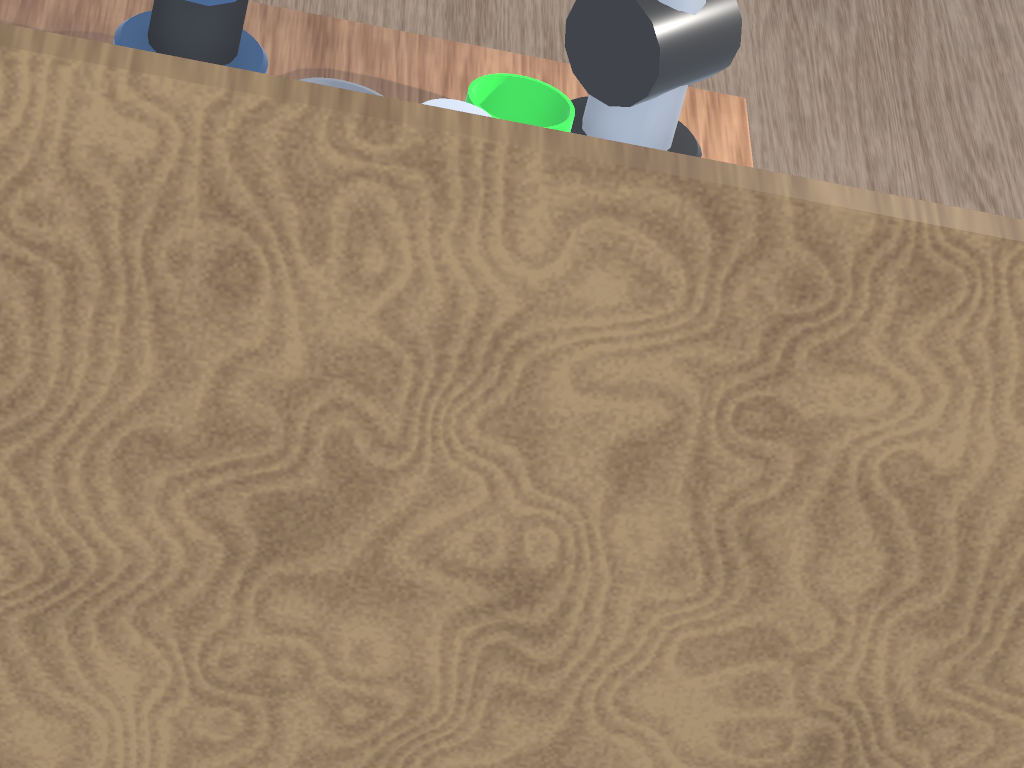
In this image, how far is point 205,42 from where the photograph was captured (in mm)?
2668

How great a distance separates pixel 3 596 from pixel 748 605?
1.125 ft

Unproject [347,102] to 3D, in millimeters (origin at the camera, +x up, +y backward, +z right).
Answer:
(120, -1652, -70)

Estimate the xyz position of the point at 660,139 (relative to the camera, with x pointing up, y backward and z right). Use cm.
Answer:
(17.1, -270.9, 10.4)

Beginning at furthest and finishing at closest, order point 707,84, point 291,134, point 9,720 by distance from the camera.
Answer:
point 707,84
point 9,720
point 291,134

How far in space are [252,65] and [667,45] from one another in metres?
0.29

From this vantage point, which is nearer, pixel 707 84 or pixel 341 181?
pixel 341 181

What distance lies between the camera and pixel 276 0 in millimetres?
4859

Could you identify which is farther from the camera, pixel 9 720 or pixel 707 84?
pixel 707 84

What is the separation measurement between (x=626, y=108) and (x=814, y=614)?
3.119 ft

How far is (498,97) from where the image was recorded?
2.61m

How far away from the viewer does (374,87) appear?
9.133 ft

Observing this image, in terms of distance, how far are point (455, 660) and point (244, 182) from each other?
0.27 meters

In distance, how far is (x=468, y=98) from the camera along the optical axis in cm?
256.8

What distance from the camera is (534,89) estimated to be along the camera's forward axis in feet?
8.56

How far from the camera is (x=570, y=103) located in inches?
101.96

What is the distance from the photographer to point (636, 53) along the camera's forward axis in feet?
8.68

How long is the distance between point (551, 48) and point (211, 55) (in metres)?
2.26

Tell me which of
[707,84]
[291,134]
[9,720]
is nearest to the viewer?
[291,134]

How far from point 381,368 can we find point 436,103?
1.558 ft

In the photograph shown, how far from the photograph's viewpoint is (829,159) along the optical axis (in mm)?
4827

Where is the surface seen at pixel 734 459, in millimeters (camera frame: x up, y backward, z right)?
(-34, -1741, 100)
